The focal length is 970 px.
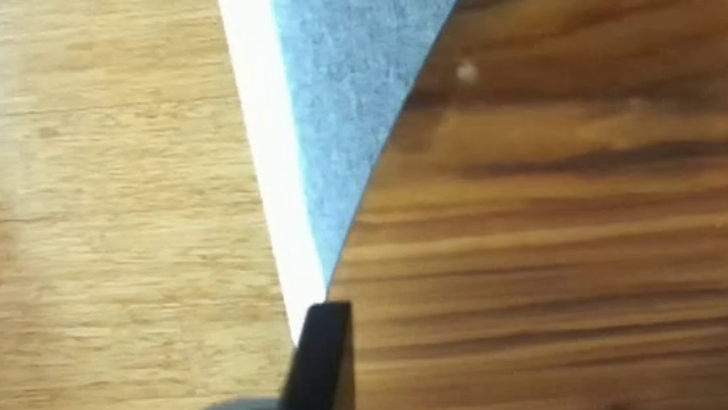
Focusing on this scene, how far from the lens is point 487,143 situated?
0.191 meters

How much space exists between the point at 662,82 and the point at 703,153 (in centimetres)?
1.7

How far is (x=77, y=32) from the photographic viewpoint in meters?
1.145

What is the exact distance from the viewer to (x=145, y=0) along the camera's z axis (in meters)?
1.123

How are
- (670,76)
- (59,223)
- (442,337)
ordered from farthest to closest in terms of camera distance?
1. (59,223)
2. (442,337)
3. (670,76)

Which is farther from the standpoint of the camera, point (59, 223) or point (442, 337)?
point (59, 223)

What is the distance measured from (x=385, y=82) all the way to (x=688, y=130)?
0.506 m

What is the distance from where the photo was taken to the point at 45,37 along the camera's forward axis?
1152mm

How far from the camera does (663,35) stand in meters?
0.180

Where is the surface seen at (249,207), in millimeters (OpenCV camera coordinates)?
(-138, 4, 1203)

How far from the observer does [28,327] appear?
1300 mm

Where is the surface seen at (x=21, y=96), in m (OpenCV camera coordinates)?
(-0.400, -0.127, 1.181)

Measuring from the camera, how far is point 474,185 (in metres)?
0.194

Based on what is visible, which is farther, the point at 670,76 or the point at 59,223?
the point at 59,223

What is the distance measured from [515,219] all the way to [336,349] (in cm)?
7.0

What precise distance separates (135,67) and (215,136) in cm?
11.9

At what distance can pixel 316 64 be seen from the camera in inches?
27.25

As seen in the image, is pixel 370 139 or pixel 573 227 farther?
pixel 370 139

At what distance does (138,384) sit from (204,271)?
20.0cm

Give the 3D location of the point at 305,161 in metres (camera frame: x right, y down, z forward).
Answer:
(-0.043, -0.032, 0.733)

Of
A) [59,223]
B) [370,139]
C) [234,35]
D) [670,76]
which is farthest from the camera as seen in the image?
[59,223]

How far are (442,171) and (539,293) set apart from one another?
34 millimetres

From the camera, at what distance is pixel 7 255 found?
1.262 meters
